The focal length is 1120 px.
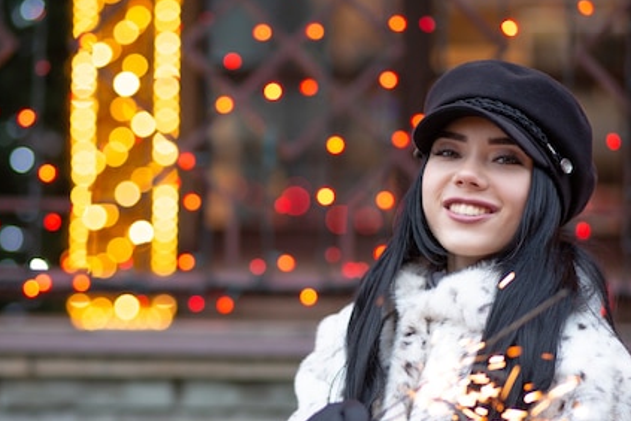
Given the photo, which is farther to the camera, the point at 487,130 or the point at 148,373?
the point at 148,373

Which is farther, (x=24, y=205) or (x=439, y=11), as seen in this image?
(x=439, y=11)

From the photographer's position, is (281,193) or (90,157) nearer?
(90,157)

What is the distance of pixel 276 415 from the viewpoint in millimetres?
3733

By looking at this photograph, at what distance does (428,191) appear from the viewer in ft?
7.01

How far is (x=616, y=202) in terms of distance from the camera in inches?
218

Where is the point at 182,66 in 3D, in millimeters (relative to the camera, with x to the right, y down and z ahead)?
(-576, -624, 4863)

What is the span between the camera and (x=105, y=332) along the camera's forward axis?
12.3ft

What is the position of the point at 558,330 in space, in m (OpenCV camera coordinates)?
(0.42, 0.21, 1.96)

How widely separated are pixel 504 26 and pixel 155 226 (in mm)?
1689

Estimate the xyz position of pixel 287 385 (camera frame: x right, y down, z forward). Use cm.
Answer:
(-9, 59, 373)

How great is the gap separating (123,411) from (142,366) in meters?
0.17

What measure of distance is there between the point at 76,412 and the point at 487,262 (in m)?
2.07

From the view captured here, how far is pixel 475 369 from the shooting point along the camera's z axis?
1.95 m

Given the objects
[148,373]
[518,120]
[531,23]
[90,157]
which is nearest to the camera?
[518,120]

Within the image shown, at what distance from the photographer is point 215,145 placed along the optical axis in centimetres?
563

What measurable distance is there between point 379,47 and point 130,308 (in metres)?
1.90

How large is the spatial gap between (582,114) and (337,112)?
1814 millimetres

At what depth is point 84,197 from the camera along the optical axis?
4506 millimetres

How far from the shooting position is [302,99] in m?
5.67

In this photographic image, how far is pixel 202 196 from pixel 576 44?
1715 mm

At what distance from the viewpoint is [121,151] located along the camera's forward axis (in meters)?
4.78

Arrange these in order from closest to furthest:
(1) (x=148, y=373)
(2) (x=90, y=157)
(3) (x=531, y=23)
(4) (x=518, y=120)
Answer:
(4) (x=518, y=120) < (1) (x=148, y=373) < (2) (x=90, y=157) < (3) (x=531, y=23)
